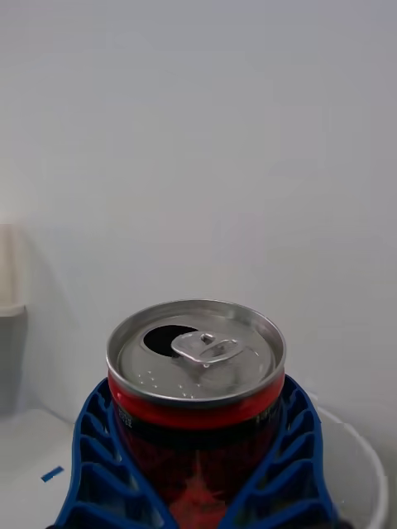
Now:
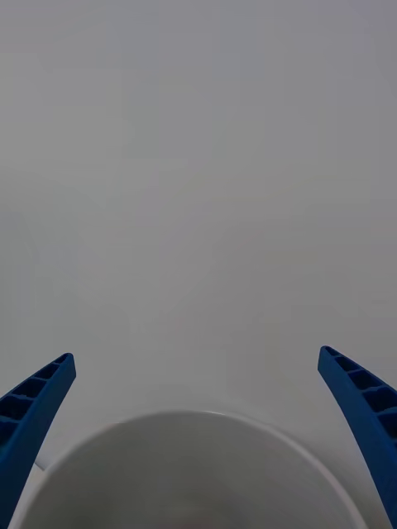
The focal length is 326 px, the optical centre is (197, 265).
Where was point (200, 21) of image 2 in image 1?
[220, 110]
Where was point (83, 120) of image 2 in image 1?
[136, 186]
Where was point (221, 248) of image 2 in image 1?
[258, 278]
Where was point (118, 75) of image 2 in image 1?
[160, 151]
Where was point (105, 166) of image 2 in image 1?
[158, 221]
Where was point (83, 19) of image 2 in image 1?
[127, 111]
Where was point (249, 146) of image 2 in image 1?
[270, 200]
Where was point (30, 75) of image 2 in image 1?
[87, 154]
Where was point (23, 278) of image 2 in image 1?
[98, 313]
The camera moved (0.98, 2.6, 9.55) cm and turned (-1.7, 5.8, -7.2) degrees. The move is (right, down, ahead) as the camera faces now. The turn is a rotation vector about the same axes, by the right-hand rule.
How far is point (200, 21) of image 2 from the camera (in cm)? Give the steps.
Same point in image 1: (220, 110)
Lens distortion: small
Without the rotation = (220, 110) rotated by (1.7, -5.8, 7.2) degrees = (207, 101)
Disparity in y = 101 - 21 = 80 px
Pixels from centre = 101 - 265 = -164 px
Depth = (focal length * move down - pixels from centre * move ahead) / disparity = (326 * 2.6 - (-164) * 9.55) / 80 = (847.6 - (-1566.2)) / 80 = 2413.8 / 80 = 30.2 cm
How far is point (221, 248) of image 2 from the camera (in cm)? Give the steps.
Same point in image 1: (258, 278)
Lens distortion: small
Without the rotation = (258, 278) rotated by (1.7, -5.8, 7.2) degrees = (223, 274)
Disparity in y = 274 - 248 = 26 px
Pixels from centre = 274 - 265 = 9 px
Depth = (focal length * move down - pixels from centre * move ahead) / disparity = (326 * 2.6 - 9 * 9.55) / 26 = (847.6 - 85.95) / 26 = 761.65 / 26 = 29.3 cm
